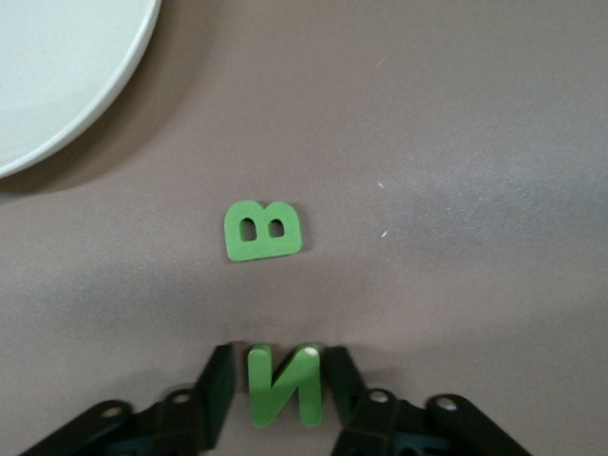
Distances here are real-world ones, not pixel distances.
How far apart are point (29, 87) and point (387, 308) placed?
0.188 metres

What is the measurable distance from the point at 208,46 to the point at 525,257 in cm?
16.6

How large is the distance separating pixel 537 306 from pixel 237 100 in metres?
0.155

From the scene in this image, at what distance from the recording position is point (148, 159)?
16.5 centimetres

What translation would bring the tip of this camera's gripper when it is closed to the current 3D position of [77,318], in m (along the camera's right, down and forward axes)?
(-0.092, -0.020, 0.000)

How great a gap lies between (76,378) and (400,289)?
148 mm

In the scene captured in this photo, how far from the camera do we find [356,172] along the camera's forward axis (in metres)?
0.159

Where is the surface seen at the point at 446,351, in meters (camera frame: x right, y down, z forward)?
(0.058, 0.051, 0.152)

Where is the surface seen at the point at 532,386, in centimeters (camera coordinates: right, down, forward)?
(9.2, 6.4, 14.9)

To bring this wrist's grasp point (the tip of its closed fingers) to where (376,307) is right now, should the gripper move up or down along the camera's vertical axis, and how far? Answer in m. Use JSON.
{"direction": "up", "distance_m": 0.027}

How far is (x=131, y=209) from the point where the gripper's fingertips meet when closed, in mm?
97

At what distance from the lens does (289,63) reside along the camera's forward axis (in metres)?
0.163

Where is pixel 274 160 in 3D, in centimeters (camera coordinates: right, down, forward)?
(-1.4, -3.0, 16.1)

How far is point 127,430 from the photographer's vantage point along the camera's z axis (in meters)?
0.107

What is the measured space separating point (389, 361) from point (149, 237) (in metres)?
0.117

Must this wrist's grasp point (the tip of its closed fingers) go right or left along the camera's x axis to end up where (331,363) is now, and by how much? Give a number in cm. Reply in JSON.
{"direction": "right", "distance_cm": 2.1}

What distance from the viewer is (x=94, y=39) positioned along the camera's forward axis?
0.164 m

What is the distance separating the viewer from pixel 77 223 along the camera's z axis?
0.166 metres

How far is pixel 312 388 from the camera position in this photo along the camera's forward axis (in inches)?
5.85

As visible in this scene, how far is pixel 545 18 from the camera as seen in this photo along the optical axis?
0.156 m

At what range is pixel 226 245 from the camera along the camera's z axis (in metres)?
0.161

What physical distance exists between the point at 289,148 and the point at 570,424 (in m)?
0.162
